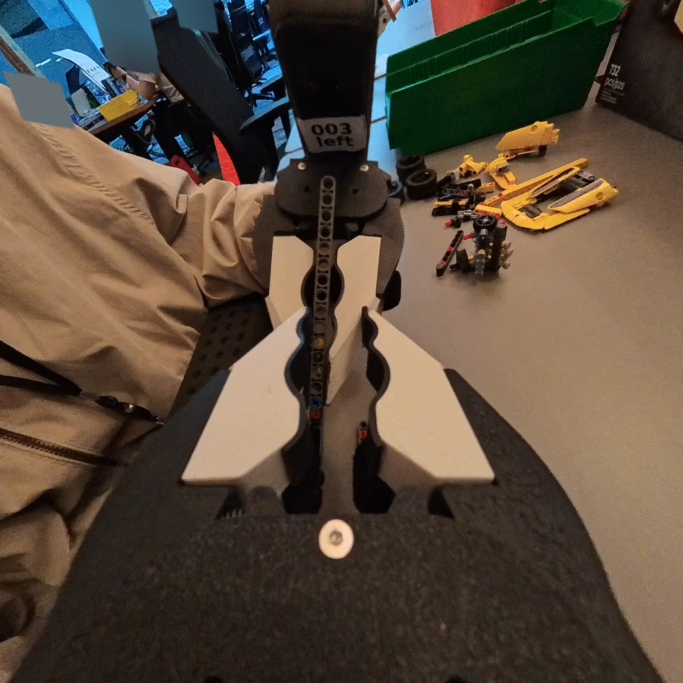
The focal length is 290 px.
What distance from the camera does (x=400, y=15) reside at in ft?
3.828

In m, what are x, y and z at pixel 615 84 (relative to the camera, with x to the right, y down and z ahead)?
(0.361, -0.339, 0.378)

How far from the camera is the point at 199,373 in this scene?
321 mm

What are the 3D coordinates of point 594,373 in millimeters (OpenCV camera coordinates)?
(193, 24, 218)

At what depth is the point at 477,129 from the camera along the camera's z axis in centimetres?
44.9

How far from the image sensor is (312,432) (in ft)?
0.489

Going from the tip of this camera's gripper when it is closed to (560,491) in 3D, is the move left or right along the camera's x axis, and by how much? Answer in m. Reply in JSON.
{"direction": "right", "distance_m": 0.047}

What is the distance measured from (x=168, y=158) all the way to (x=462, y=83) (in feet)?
11.810

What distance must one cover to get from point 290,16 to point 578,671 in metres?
0.190

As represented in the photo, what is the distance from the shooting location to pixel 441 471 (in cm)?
6.4

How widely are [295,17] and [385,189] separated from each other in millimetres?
88

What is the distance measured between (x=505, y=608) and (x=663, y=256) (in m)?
0.356

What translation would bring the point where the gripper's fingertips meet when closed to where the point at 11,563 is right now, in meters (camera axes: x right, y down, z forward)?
(-0.287, 0.209, 0.098)

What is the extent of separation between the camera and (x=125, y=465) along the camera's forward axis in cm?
34.2

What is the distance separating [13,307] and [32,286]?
0.023 m

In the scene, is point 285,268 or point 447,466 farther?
point 285,268

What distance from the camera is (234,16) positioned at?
3.176 metres

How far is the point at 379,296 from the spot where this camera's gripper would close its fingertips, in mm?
25

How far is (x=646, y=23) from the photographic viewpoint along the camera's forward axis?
0.326 m

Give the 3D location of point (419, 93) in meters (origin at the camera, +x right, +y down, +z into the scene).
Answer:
(0.112, -0.353, 0.408)

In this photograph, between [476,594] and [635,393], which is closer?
[476,594]

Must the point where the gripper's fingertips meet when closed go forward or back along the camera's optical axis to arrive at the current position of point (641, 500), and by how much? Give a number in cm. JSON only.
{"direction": "forward", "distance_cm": 1.9}

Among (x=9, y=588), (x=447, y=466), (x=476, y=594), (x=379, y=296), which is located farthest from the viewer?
(x=9, y=588)

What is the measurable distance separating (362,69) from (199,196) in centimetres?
30.2

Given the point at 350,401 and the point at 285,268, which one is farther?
the point at 350,401

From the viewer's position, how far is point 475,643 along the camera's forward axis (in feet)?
0.128

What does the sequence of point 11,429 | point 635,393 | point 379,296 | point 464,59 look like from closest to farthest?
point 379,296
point 635,393
point 11,429
point 464,59
